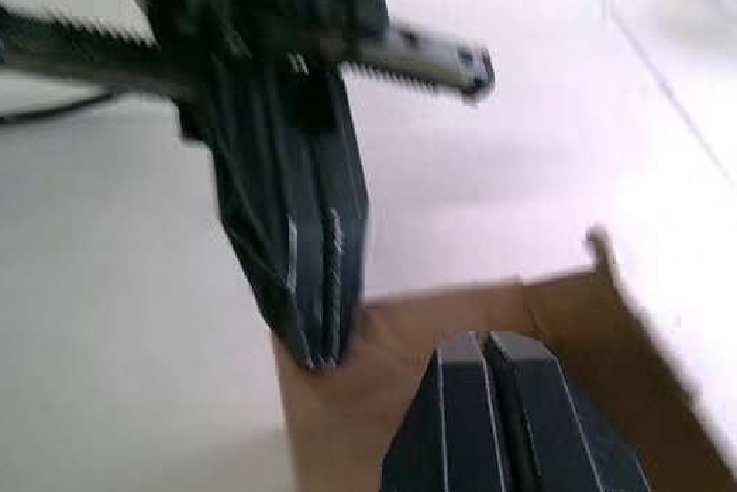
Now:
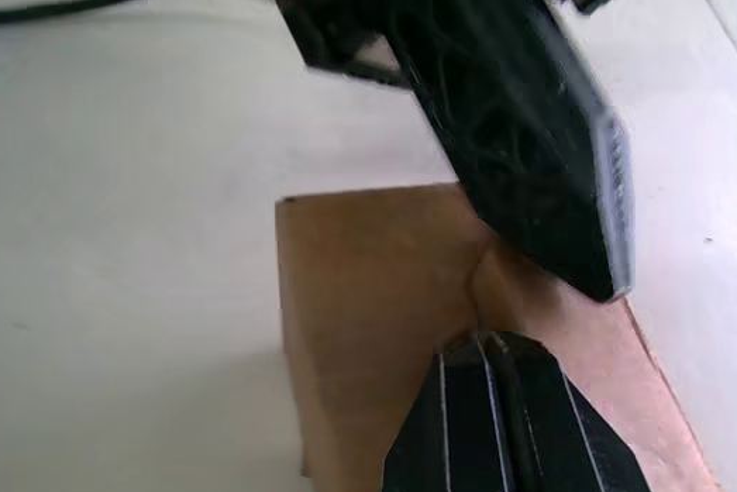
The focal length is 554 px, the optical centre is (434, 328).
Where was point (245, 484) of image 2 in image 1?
out of view
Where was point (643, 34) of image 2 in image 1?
[613, 139]
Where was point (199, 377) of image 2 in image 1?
[211, 464]
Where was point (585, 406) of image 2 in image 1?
on the gripper
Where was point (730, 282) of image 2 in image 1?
[699, 365]
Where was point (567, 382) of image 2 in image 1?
on the gripper
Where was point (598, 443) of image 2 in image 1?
on the gripper
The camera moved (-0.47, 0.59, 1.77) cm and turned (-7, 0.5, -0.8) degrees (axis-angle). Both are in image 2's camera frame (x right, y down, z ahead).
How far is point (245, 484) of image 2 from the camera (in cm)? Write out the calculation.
Match in image 1: out of view, so can't triangulate
Depth by eye ≈ 13.1 cm
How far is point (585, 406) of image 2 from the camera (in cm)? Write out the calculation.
Match in image 1: it moves with the camera, so can't triangulate
Depth by eye ≈ 7.6 cm
